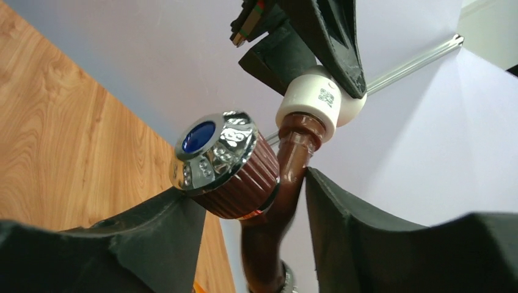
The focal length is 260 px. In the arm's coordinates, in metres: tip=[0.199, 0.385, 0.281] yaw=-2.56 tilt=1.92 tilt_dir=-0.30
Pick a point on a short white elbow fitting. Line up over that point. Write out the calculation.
Short white elbow fitting: at (315, 97)
Spot straight below the gripper: (245, 176)
Error right in the picture ≈ -0.019 m (as if seen from straight overhead; perspective puts the point's pixel right of the landing spot)
Error up in the picture ≈ 0.008 m
Picture right, in the arm's axes = (cos(yaw), sin(yaw)) = (cos(-2.56), sin(-2.56)) = (-0.836, -0.549)
Picture up, in the arm's axes = (-sin(yaw), cos(yaw)) = (0.549, -0.836)
Move = error right * picture right + error up * picture up = -0.019 * (-0.836, -0.549) + 0.008 * (0.549, -0.836) = (0.020, 0.004) m
New position = tip + move = (0.199, 0.385) + (0.020, 0.004) = (0.219, 0.389) m
Length of the move = sqrt(0.020^2 + 0.004^2) = 0.02040 m
Lined up before moving (within 0.02 m)? 0.02040 >= 0.02, so no
